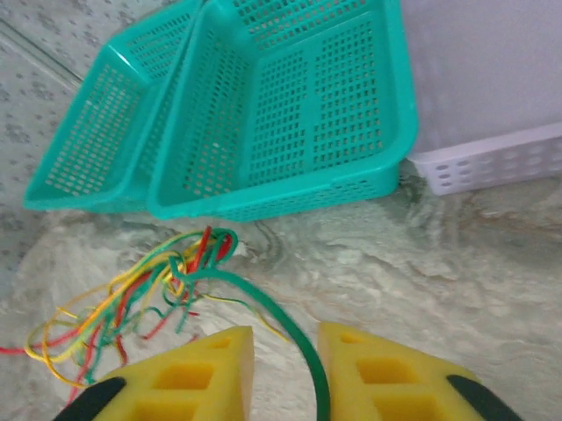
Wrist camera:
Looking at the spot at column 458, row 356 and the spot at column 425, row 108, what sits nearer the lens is the spot at column 458, row 356.
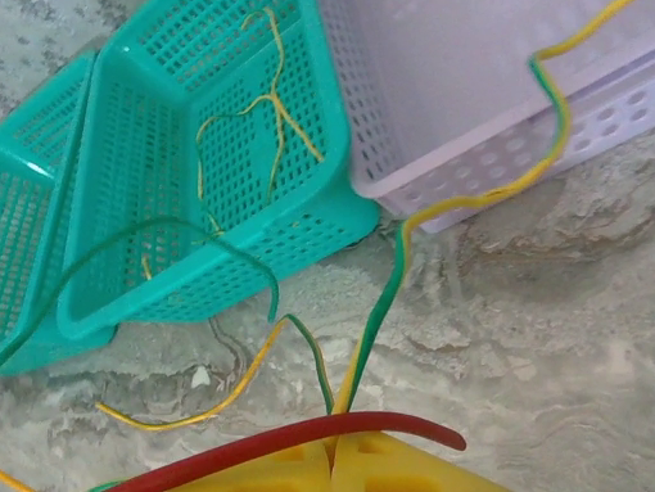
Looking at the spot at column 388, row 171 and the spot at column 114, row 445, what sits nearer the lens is the spot at column 388, row 171.
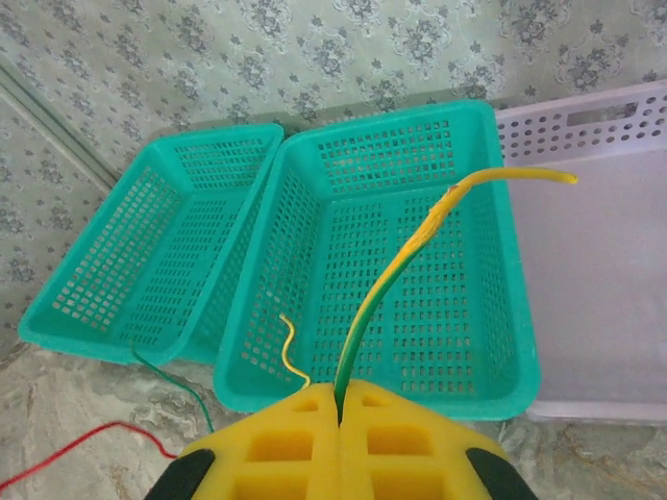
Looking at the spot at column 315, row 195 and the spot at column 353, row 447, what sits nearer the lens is the spot at column 353, row 447.
